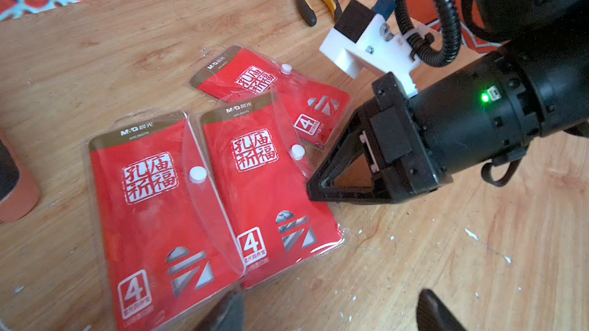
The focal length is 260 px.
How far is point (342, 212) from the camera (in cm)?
22.5
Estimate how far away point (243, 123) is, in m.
0.242
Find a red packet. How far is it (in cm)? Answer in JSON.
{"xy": [284, 228], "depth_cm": 19.6}
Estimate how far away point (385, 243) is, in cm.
21.5
